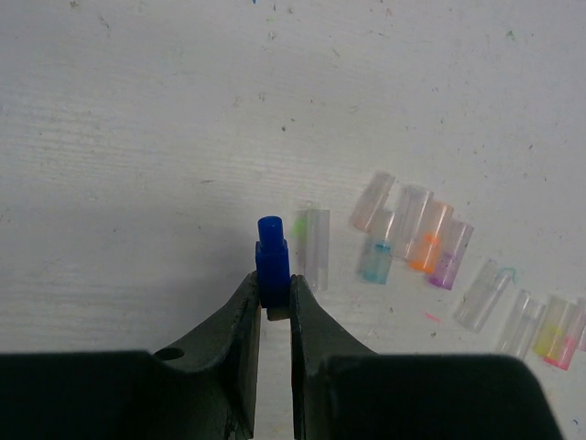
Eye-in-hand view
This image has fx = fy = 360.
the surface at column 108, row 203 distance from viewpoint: 15.4 centimetres.
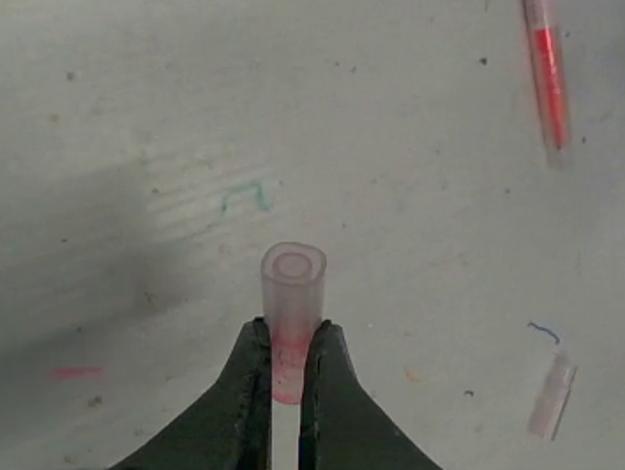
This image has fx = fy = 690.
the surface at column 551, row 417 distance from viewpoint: 29.1 centimetres.
